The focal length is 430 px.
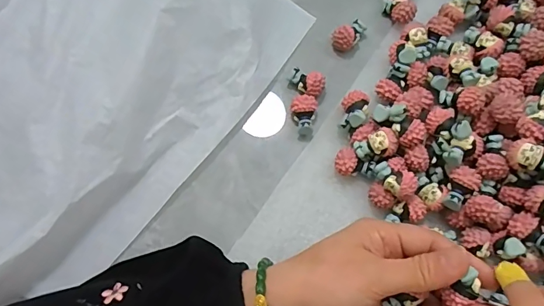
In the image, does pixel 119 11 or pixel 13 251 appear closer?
pixel 13 251

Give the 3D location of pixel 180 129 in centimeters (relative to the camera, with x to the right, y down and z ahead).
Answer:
(-7.1, -1.8, 33.4)

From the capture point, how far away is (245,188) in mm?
327

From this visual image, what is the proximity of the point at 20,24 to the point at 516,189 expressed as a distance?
384mm

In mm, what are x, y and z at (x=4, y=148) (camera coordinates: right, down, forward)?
(-192, -3, 311)

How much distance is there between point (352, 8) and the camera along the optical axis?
0.371 m

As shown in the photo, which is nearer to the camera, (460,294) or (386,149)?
(460,294)

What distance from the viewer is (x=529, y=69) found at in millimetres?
313

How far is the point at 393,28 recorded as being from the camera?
359 millimetres

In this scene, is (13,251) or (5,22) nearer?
(13,251)

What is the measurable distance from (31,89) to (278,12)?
0.198m

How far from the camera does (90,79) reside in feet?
1.044

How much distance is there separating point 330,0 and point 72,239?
28.3 cm

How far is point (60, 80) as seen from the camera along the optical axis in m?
0.318

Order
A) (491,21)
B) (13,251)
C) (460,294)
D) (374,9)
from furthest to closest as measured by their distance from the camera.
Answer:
(374,9), (491,21), (13,251), (460,294)

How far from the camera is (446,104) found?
0.314m

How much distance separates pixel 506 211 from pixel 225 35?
23.7cm

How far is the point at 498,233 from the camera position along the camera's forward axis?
294 millimetres

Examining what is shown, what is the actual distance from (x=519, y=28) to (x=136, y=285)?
32.4 cm

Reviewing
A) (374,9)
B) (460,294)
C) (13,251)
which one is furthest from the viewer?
(374,9)

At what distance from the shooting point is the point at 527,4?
13.49 inches

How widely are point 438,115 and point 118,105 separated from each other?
225mm

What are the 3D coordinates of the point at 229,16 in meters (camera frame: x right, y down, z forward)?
(-0.033, -0.106, 0.336)
